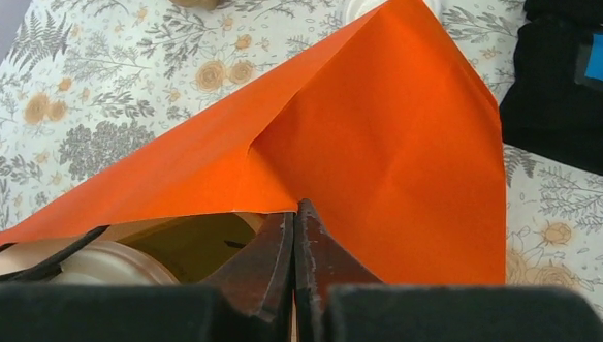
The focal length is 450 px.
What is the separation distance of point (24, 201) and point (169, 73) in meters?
0.26

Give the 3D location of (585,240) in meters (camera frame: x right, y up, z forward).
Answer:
(0.230, -0.056, 0.362)

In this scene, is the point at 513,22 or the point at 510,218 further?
the point at 513,22

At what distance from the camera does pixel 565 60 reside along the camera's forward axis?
0.35 meters

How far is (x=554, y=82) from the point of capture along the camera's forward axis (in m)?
0.35

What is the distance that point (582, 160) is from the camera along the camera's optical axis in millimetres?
363

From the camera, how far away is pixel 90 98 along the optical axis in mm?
585

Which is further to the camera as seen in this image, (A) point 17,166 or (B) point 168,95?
(A) point 17,166

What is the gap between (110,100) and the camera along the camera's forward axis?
57.2cm

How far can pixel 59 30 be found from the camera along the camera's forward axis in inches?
25.16

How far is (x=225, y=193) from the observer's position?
147 millimetres

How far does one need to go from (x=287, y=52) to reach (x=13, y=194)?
0.42 metres

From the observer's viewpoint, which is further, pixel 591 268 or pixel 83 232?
pixel 591 268

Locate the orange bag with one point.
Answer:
(392,138)

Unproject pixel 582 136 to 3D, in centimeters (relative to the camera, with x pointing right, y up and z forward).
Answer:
(22.2, 2.7, 35.1)

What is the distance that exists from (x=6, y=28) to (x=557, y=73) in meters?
0.77

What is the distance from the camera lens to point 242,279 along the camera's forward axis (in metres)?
0.08

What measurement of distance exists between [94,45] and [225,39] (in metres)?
0.21
